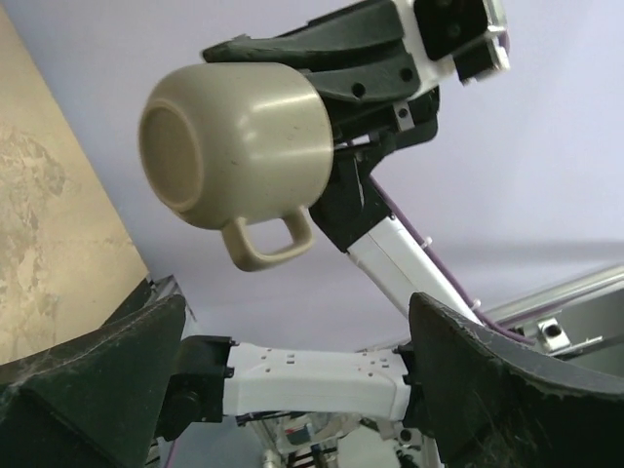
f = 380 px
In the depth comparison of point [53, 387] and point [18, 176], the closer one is point [53, 387].
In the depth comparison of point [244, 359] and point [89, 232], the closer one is point [244, 359].
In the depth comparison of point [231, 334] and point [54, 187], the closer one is point [54, 187].
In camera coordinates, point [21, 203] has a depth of 41.5 centimeters.
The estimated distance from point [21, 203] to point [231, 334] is 42.9 centimeters.
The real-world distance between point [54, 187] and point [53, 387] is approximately 50.0 centimeters.
